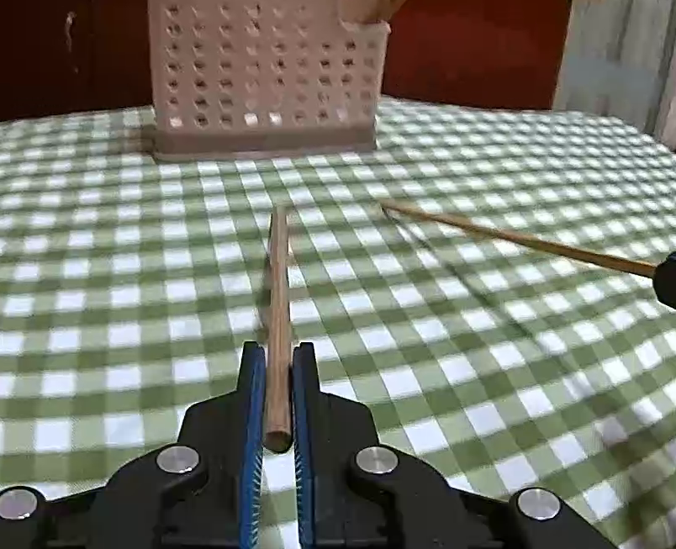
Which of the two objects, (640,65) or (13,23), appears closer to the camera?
(13,23)

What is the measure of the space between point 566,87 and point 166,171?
5.220ft

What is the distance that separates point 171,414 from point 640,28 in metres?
1.88

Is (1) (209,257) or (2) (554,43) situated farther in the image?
(2) (554,43)

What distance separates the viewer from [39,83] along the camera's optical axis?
2.299 ft

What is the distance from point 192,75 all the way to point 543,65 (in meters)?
0.61

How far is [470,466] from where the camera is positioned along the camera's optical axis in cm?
19.0

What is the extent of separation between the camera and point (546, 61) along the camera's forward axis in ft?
2.38

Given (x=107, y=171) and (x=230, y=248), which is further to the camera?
(x=107, y=171)

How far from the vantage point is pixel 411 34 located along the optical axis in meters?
0.69

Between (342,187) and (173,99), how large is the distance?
14.1 cm

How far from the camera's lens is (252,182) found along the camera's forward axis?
36.2cm

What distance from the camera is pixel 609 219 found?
1.226 ft

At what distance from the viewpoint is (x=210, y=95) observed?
35.5cm

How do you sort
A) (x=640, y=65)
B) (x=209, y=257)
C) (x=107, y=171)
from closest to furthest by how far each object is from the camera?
(x=209, y=257) < (x=107, y=171) < (x=640, y=65)

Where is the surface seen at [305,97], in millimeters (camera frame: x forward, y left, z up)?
(378, 23, 135)

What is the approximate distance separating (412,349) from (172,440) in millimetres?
115

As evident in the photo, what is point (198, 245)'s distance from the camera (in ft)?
0.96

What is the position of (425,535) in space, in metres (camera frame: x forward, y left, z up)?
(0.064, -0.013, -0.036)

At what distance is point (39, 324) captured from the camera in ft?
0.72

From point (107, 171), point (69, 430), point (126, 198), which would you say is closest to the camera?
point (69, 430)

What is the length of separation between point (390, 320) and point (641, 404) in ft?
0.45

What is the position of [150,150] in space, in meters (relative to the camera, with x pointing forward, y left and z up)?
(0.390, 0.151, 0.099)
